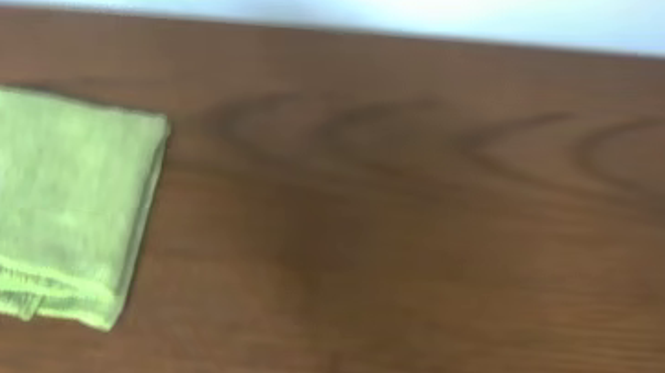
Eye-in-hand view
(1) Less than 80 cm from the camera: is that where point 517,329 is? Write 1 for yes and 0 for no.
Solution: 1
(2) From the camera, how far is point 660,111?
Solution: Approximately 54.0 cm
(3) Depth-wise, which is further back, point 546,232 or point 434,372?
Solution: Point 546,232
